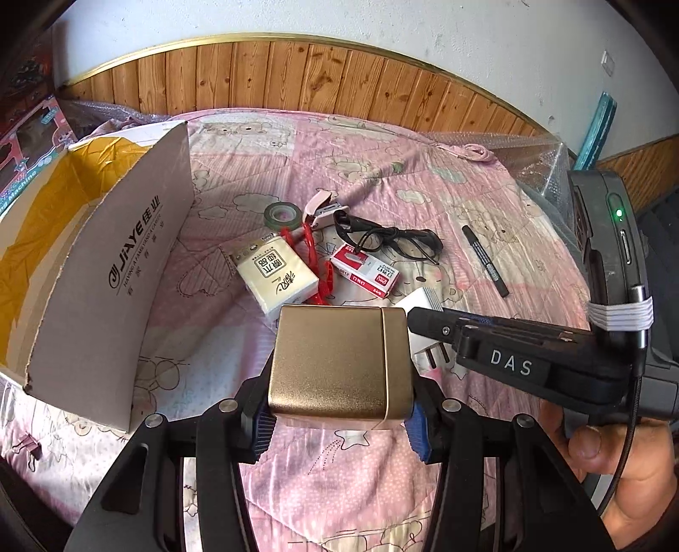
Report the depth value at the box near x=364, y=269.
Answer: 27.6 cm.
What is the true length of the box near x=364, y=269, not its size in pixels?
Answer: Around 7.2 cm, longest side.
